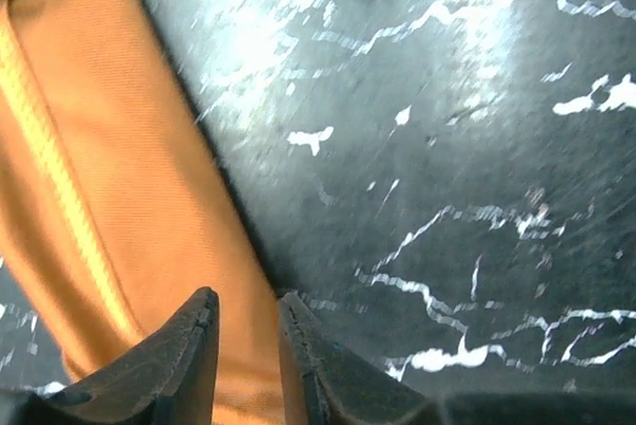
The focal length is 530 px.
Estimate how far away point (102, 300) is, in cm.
21.3
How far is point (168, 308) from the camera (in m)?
0.21
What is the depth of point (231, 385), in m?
0.21
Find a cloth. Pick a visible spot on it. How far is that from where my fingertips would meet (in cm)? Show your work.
Where the fingertips would meet: at (245, 300), depth ≈ 14.9 cm
Cloth: at (29, 77), depth ≈ 18.0 cm
Forward = object depth - fingertip depth = 18.0 - 14.9 = 3.1 cm
Right of the fingertips ≈ -7.5 cm
Down from the fingertips ≈ -7.3 cm
Straight-line distance = √(forward² + right² + down²) = √(3.1² + (-7.5)² + (-7.3)²) = 10.9 cm
